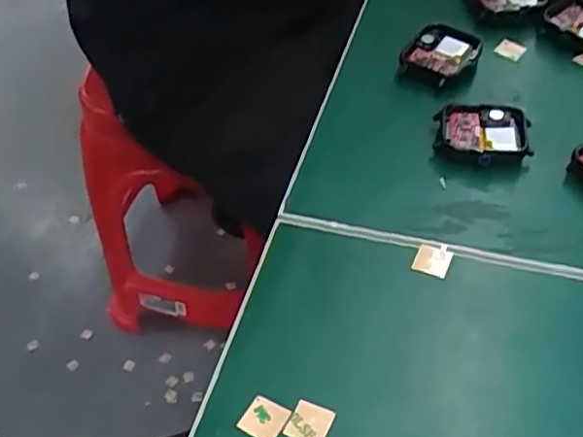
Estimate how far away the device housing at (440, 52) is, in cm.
37.2
